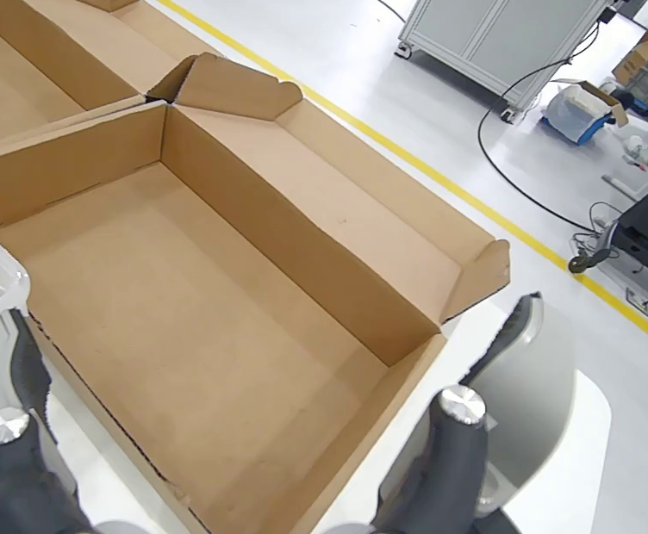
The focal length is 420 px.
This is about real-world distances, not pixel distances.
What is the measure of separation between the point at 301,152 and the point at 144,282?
270mm

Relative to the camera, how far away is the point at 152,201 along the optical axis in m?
0.39

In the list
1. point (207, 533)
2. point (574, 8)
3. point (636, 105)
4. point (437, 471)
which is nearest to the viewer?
point (437, 471)

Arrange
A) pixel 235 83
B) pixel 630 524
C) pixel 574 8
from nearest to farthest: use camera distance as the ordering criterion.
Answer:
pixel 235 83
pixel 630 524
pixel 574 8

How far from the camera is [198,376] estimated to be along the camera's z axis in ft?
0.99

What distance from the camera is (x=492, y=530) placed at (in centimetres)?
8.6

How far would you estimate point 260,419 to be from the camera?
11.84 inches

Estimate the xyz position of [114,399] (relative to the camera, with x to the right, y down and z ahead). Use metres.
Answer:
(-0.146, 0.092, 0.264)

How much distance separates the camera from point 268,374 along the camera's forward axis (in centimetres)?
32.6

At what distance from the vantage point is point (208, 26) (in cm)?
214.6

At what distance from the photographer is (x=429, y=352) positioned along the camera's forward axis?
321 millimetres

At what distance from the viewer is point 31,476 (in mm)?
65

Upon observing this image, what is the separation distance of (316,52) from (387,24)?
129.9cm

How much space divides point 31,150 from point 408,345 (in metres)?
0.35

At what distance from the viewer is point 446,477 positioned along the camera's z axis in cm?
7.6

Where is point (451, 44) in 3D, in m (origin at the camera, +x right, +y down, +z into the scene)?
(0.832, -1.468, 2.871)

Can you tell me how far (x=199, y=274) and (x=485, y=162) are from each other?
7.398 ft

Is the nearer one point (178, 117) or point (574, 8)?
point (178, 117)

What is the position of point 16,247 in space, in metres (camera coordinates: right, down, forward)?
(-0.253, -0.017, 0.303)

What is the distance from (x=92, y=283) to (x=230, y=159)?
0.17m

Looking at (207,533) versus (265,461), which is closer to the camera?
(207,533)

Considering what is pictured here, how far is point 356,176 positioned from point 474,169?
1836 millimetres

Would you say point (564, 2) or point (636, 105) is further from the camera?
point (636, 105)
